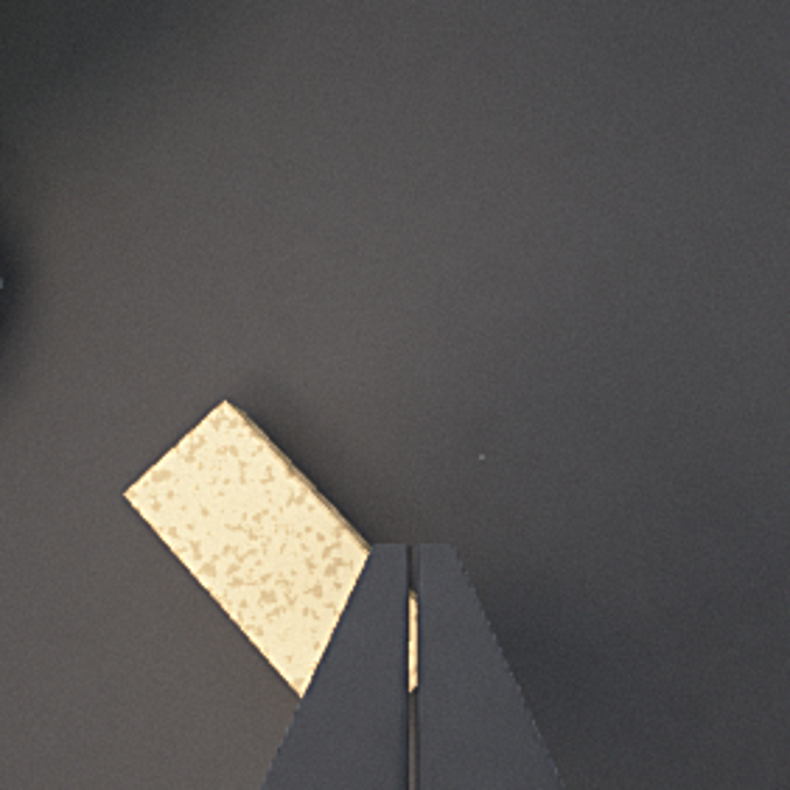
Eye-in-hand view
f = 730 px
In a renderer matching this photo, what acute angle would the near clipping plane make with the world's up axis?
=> 80 deg
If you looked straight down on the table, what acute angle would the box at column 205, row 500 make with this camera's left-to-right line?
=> 46 deg
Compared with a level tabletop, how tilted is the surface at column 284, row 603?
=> 0 deg
